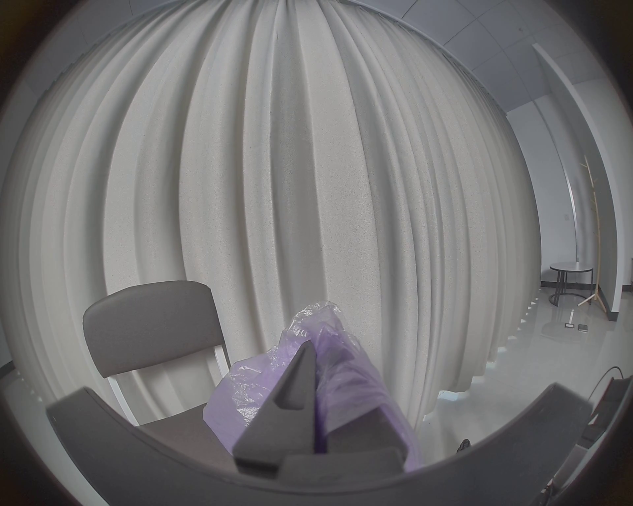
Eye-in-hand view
<question>How far does pixel x=336, y=183 lie from the point of view of this shot (meters)? Roughly is fine. Return JSON.</question>
<answer>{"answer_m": 0.40}</answer>
<question>What depth would a depth sensor at the camera report for pixel x=234, y=145 (meters)? Roughly is fine. Return JSON.</question>
<answer>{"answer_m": 0.38}</answer>
<question>I'm wondering how far pixel x=234, y=145 is from pixel x=337, y=111. Measure in meters. Roughly is fine. Return JSON.</question>
<answer>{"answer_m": 0.30}</answer>
<question>Find the distance between pixel x=219, y=154 and the camera. Measure in meters. Roughly is fine. Return JSON.</question>
<answer>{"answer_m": 0.35}</answer>
<question>What is the depth value of pixel x=243, y=224 (meters)? Roughly is fine. Return JSON.</question>
<answer>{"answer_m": 0.40}</answer>
